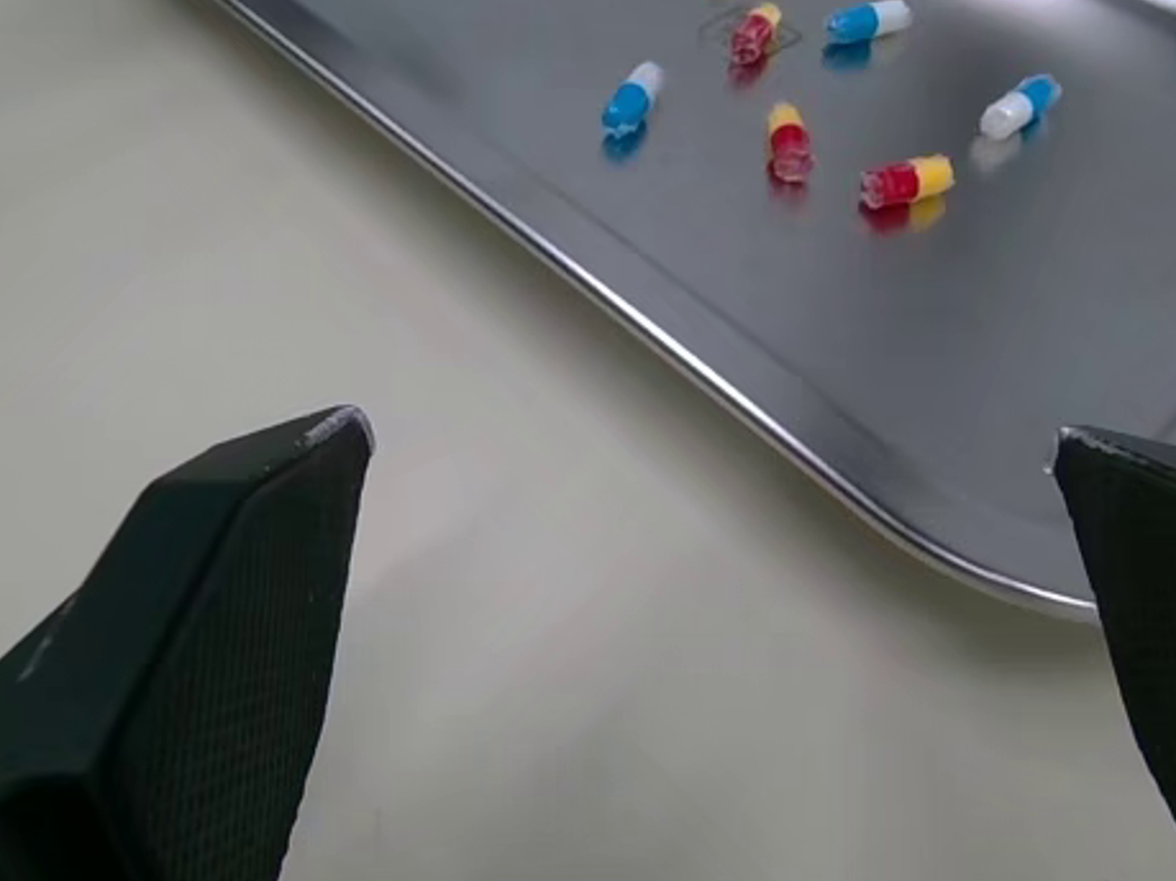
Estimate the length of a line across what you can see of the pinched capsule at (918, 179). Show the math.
Actual span ≈ 1.9 cm
Edge pixels: (862, 191), (952, 173)
Span in the image = sqrt((952 - 862)^2 + (191 - 173)^2) = 92 px
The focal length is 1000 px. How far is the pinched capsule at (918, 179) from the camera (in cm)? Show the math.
Distance from the camera = focal length * actual span / span in the image = 1000 * 1.9 / 92 = 20.7 cm
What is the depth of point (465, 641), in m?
0.142
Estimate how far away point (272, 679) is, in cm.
7.5
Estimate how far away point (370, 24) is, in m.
0.239
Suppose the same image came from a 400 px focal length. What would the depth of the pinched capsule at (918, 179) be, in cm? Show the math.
Distance from the camera = focal length * actual span / span in the image = 400 * 1.9 / 92 = 8.3 cm
